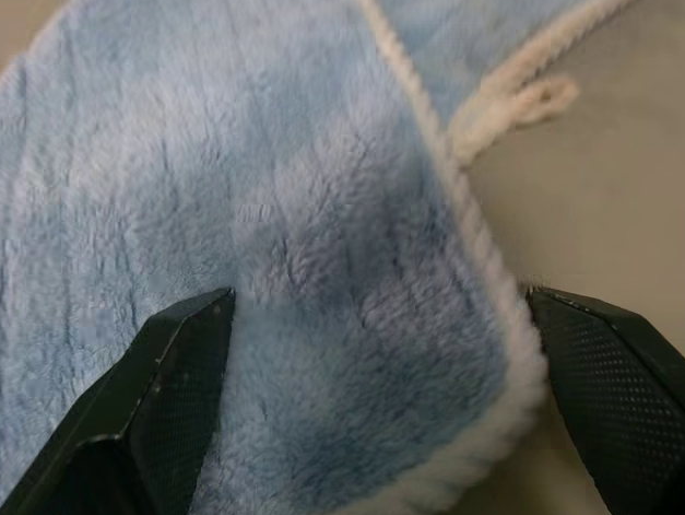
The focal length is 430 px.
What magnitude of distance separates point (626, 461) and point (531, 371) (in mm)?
22

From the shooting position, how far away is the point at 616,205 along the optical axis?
0.358 ft

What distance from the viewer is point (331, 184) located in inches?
4.01

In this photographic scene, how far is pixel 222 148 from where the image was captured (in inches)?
4.33

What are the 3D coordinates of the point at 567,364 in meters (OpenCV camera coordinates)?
(0.043, 0.020, 0.081)

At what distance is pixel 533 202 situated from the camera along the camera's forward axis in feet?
0.358

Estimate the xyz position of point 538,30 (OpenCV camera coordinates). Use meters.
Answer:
(0.057, -0.066, 0.123)

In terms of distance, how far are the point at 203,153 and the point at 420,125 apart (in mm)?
56

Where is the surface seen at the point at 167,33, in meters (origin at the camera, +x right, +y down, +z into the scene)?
(-0.054, -0.069, 0.132)

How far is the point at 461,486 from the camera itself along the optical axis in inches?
3.18

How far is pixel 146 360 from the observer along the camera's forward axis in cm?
6.7

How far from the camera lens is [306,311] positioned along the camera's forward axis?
0.094 metres

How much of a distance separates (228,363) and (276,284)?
2.0cm

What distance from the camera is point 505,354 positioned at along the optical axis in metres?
0.085

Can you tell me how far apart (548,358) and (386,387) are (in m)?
0.033

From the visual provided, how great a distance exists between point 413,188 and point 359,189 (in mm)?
12

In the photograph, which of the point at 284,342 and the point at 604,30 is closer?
the point at 284,342

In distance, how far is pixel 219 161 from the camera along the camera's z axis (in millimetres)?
112

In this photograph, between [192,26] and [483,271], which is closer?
[483,271]

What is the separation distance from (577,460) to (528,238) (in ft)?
0.165

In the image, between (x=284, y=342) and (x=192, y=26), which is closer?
(x=284, y=342)
